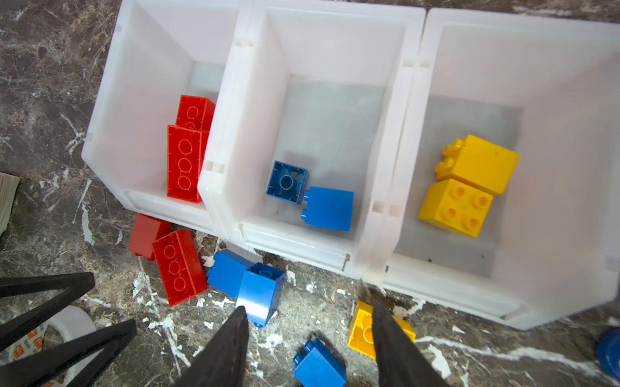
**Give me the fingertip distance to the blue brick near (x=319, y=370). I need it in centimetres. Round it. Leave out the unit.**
14

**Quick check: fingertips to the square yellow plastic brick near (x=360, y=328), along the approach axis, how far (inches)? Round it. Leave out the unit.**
2

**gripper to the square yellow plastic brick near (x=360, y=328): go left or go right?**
right

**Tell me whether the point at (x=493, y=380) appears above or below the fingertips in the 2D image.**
below

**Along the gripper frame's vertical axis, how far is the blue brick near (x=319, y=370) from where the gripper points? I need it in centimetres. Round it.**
13 down

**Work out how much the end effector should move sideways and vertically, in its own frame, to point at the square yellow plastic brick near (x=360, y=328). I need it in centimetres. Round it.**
5 right, 9 down

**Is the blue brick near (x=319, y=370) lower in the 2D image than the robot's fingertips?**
yes

